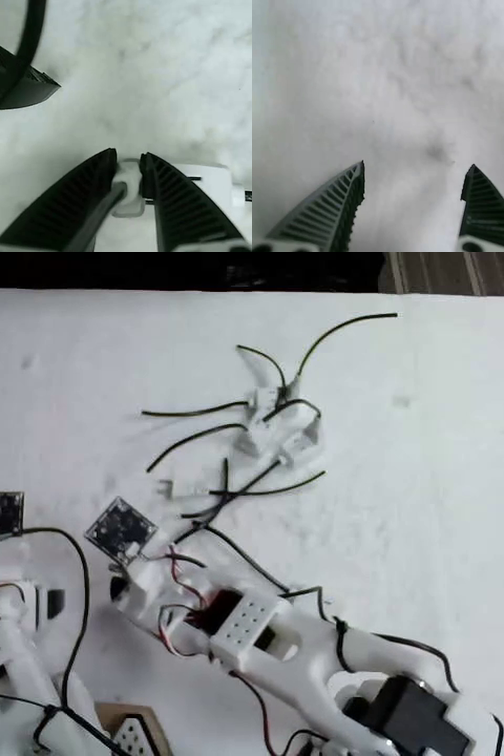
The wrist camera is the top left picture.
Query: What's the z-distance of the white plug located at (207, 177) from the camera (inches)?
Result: 6.0 inches.
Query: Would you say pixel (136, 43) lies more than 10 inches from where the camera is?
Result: Nope.
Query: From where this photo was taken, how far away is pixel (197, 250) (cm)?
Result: 7.8 centimeters.
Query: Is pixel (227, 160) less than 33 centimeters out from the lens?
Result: Yep.
